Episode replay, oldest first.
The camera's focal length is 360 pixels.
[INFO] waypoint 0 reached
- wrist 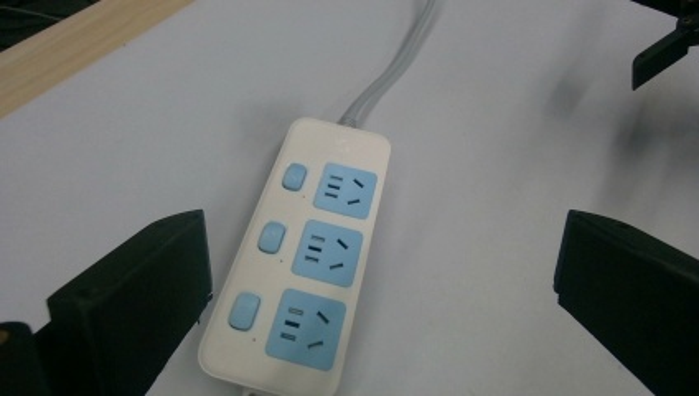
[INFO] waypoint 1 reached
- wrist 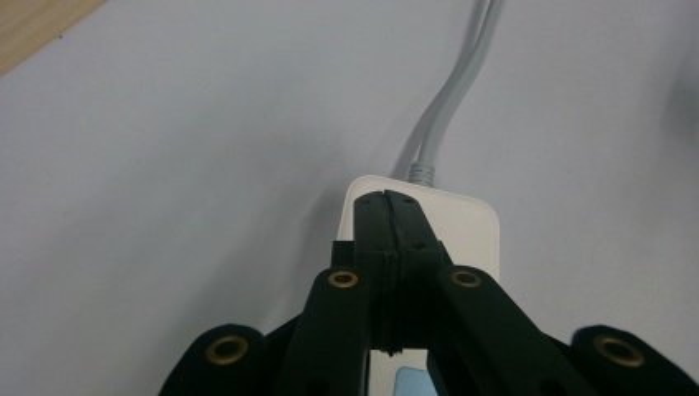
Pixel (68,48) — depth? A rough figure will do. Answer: Around 20 cm.
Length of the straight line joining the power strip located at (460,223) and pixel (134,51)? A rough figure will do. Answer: Around 20 cm.
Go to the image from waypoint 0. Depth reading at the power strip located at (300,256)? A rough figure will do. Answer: Around 20 cm.
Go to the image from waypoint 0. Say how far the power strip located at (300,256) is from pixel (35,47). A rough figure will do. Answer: Around 33 cm.
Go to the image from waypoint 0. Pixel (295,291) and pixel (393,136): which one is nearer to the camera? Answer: Pixel (295,291).
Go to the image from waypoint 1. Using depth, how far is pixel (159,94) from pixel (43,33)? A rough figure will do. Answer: Around 8 cm.
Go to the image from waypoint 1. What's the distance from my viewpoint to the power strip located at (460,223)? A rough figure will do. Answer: Around 16 cm.
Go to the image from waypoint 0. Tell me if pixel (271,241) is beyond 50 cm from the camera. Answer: No.
